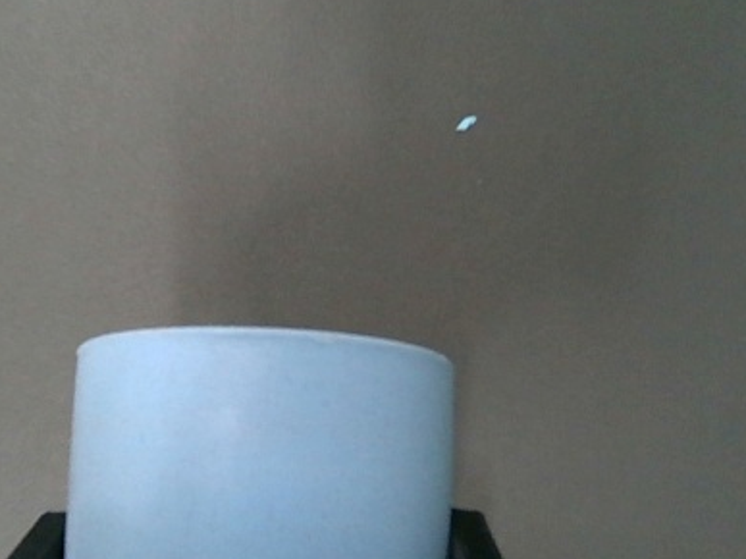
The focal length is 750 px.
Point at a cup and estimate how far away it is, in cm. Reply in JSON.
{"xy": [255, 548], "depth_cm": 10.7}
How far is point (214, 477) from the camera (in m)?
0.109
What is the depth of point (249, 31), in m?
0.259
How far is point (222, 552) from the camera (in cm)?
10.7
